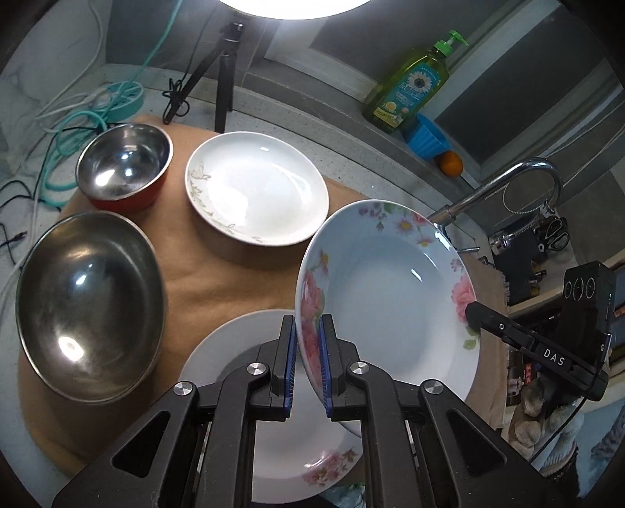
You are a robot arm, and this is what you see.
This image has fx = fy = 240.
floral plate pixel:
(384,297)
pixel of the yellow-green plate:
No yellow-green plate visible.
